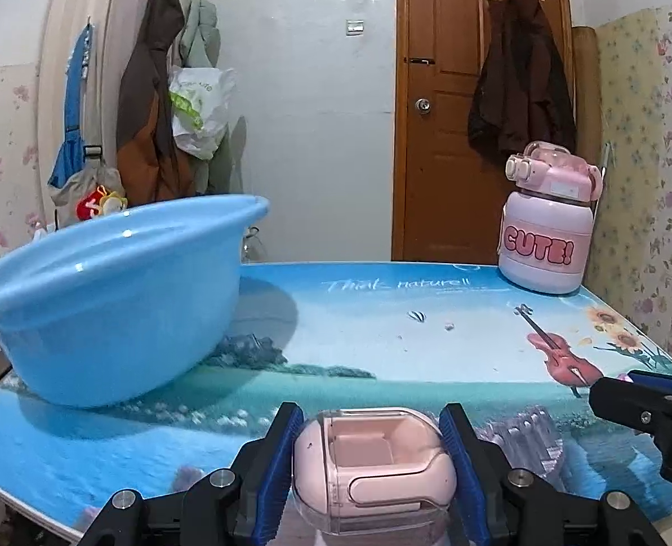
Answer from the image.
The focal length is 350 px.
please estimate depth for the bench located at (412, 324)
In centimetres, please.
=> 26.2cm.
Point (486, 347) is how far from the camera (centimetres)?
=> 22.4cm.
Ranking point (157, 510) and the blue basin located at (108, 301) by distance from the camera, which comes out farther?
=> The blue basin located at (108, 301).
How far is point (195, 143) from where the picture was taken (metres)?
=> 1.128m.
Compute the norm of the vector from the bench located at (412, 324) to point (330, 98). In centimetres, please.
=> 149.6cm.
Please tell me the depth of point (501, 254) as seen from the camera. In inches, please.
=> 14.0in.
